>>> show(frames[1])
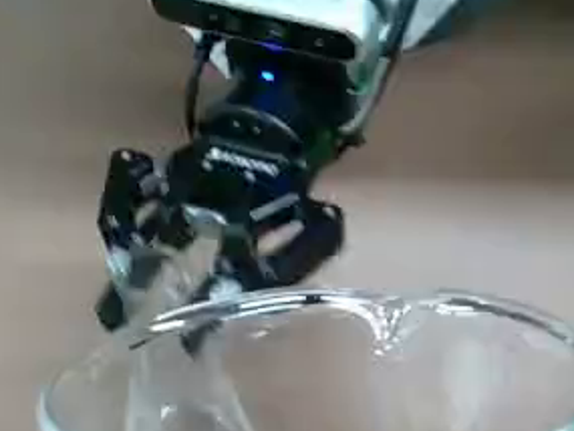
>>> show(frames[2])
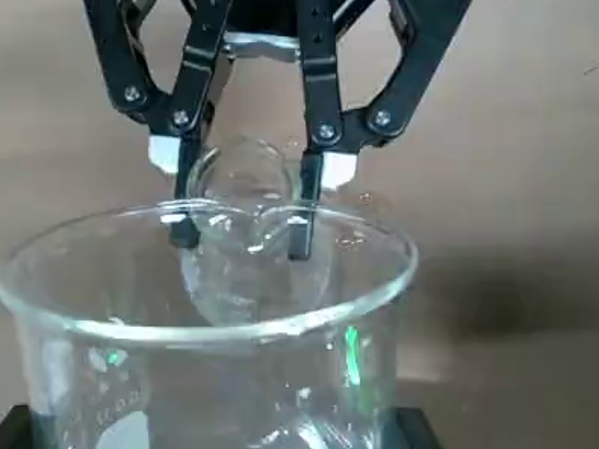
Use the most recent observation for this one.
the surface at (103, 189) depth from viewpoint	354 mm
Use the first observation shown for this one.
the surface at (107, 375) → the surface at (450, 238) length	541 mm
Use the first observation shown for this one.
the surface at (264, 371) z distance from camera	213 mm
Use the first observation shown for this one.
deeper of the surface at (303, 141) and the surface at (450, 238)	The surface at (450, 238)
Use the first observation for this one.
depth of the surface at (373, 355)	212 mm
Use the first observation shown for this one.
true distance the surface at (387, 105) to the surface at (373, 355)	689 mm
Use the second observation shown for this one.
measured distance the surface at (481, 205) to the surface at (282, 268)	208 mm
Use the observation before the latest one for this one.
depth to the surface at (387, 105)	877 mm
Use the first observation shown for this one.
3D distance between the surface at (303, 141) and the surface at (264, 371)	230 mm
